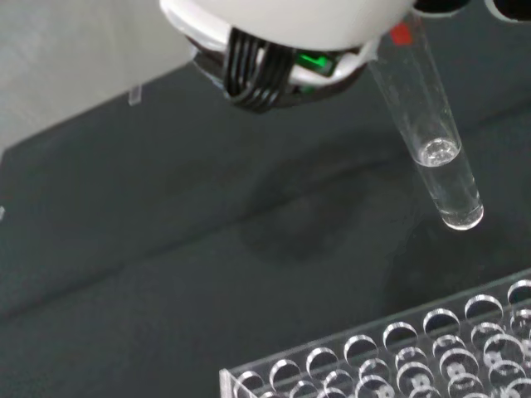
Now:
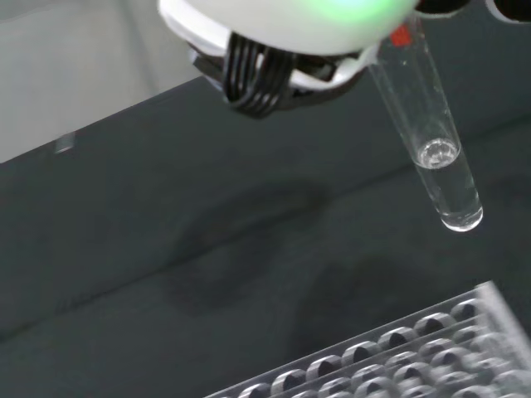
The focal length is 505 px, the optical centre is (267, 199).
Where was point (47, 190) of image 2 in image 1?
[120, 143]
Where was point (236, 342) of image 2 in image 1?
[323, 296]
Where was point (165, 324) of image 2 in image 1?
[245, 276]
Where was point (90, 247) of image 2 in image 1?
[165, 199]
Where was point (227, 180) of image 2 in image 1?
[305, 129]
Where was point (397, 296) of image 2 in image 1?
[506, 249]
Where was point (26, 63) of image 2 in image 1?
[95, 15]
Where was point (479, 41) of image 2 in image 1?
out of view
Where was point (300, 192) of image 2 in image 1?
[388, 139]
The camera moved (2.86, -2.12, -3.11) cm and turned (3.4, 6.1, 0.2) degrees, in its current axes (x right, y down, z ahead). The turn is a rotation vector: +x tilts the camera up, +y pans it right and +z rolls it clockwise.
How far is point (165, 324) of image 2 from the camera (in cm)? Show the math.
Match in image 1: (245, 276)
Lens distortion: small
Without the rotation = (245, 276) rotated by (-3.4, -6.1, -0.2) degrees = (190, 308)
Shift in x = 190 − 165 = 25 px
Pixels from centre = 190 − 267 = -77 px
Depth = (focal length × move right − pixels from centre × move ahead) / shift = (505 × 2.86 − (-77) × (-3.11)) / 25 = (1444.3 − 239.47) / 25 = 1204.83 / 25 = 48.2 cm
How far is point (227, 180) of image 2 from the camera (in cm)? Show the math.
Match in image 1: (305, 129)
Lens distortion: small
Without the rotation = (305, 129) rotated by (-3.4, -6.1, -0.2) degrees = (251, 159)
Shift in x = 251 − 227 = 24 px
Pixels from centre = 251 − 267 = -16 px
Depth = (focal length × move right − pixels from centre × move ahead) / shift = (505 × 2.86 − (-16) × (-3.11)) / 24 = (1444.3 − 49.76) / 24 = 1394.54 / 24 = 58.1 cm
